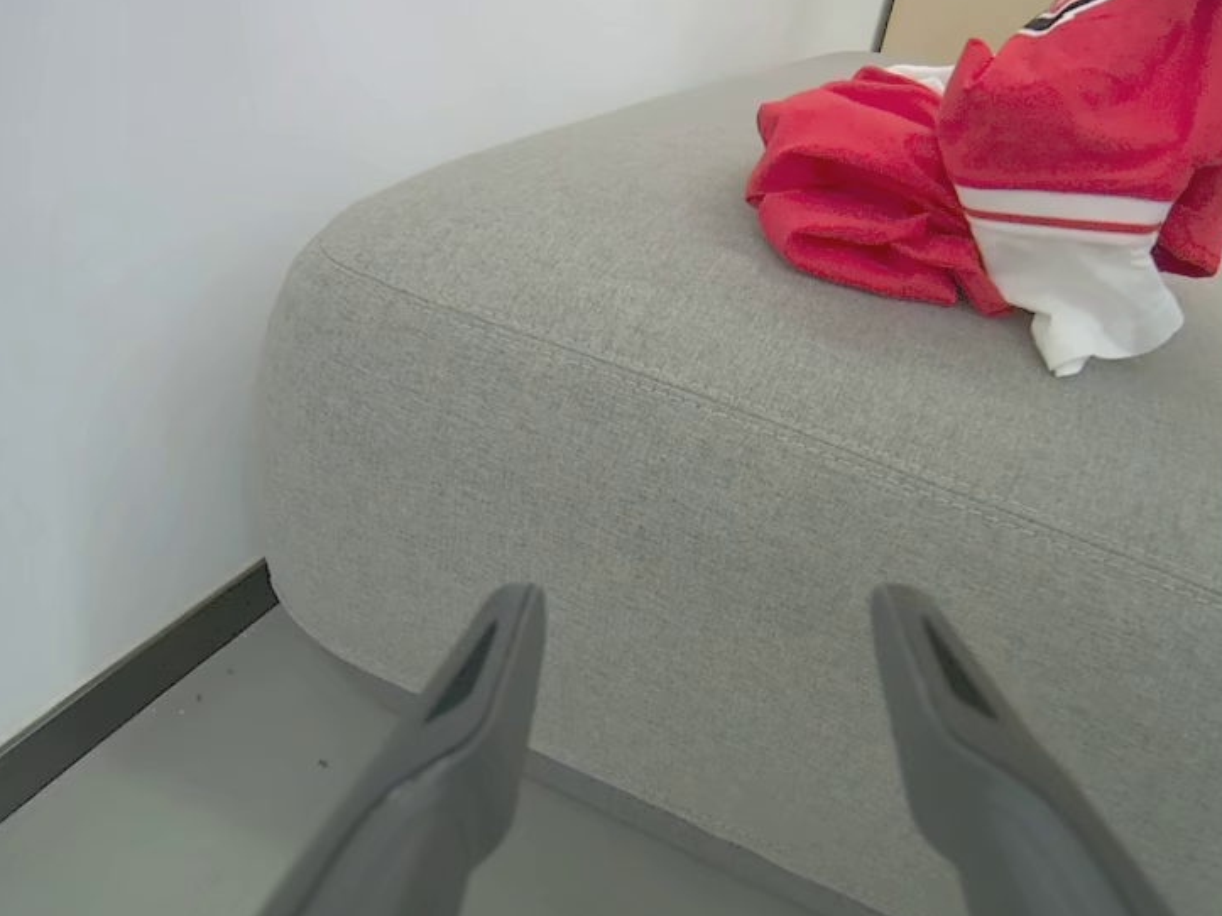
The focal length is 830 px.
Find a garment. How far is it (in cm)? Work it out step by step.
Location: (1052, 154)
Edges: (1014, 36), (1159, 343)
Span in the image = sqrt((1159 - 1014)**2 + (343 - 36)**2) = 340 px
Actual span ~ 12.8 cm
Depth = focal length * actual span / span in the image = 830 * 12.8 / 340 = 31.2 cm
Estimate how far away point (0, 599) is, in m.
0.402
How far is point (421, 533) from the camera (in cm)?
36.6
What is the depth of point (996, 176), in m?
0.298
